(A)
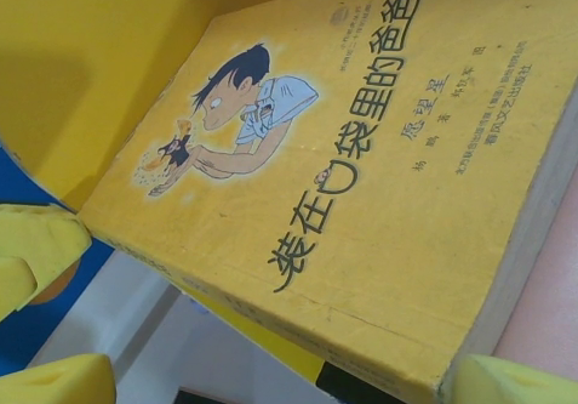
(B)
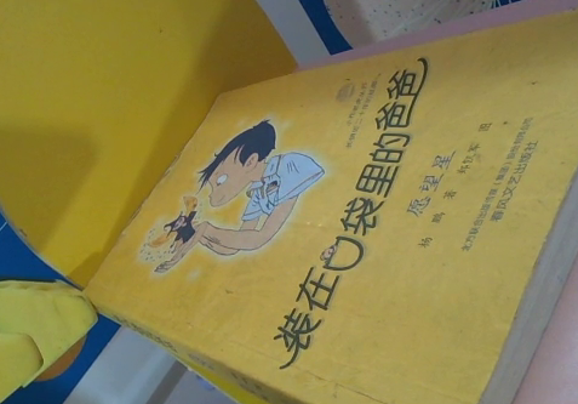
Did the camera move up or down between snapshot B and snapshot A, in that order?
down
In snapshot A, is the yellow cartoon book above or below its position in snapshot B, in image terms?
above
